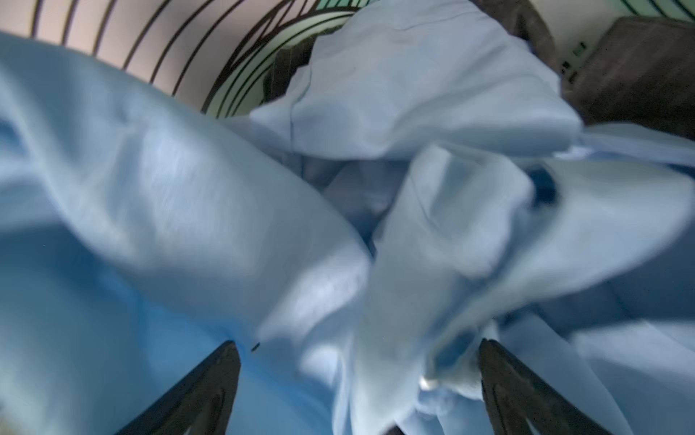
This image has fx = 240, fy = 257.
[INFO] lens-to-surface at [510, 72] distance: 117 millimeters
[INFO] the surface at [622, 73] depth from viewpoint: 136 millimeters
[INFO] the surface at [168, 380] camera distance: 107 millimeters
[INFO] how much farther the surface at [314, 23] is than the surface at [201, 375]: 113 millimeters
[INFO] the surface at [481, 382] camera distance: 91 millimeters
[INFO] measured depth of the surface at [125, 119]: 78 millimeters
